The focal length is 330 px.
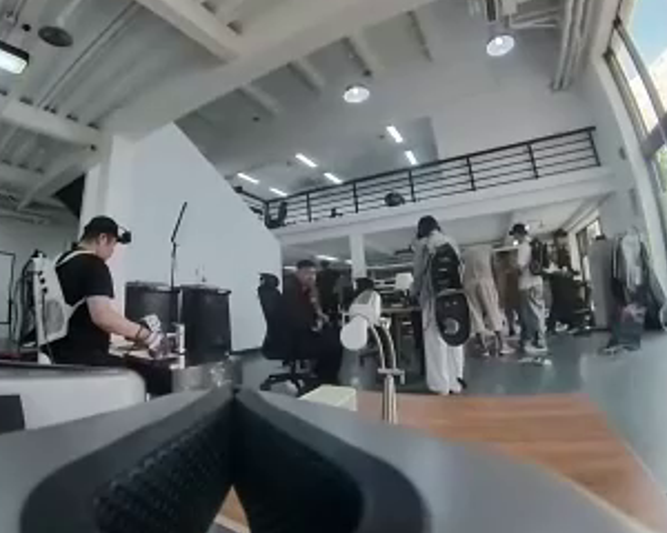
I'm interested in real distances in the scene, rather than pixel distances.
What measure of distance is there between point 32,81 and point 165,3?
1587 mm

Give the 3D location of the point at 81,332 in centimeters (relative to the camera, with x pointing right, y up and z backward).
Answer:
(-118.5, -35.4, -132.0)

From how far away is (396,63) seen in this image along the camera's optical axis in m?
6.745

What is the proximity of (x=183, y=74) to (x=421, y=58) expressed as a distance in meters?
6.327

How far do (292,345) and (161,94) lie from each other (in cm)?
247.2

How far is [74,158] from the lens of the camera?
275.9 centimetres

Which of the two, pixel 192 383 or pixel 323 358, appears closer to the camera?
pixel 192 383

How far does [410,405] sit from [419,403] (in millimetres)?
42

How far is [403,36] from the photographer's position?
591.6cm

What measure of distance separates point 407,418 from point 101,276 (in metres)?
1.428

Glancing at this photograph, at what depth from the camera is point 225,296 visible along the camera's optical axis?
152.86 inches

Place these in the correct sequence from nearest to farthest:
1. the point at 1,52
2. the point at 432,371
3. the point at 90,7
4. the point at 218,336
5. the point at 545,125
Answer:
the point at 1,52, the point at 90,7, the point at 432,371, the point at 218,336, the point at 545,125

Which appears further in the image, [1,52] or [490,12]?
[490,12]

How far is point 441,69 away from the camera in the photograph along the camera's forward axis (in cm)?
653.4

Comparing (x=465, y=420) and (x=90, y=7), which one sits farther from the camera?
(x=90, y=7)

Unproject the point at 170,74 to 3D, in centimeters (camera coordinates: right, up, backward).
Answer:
(-119.2, 147.4, -209.1)

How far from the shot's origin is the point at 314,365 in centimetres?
330.0

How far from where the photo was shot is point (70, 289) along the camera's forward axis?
126.3cm

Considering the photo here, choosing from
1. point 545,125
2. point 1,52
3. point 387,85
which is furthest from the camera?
point 387,85

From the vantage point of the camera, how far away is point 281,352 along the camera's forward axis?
3.102 meters

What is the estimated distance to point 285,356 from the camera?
309.3 centimetres

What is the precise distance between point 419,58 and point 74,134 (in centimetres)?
689.7

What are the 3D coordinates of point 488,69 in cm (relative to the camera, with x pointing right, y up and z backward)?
(336.8, 388.5, -624.4)
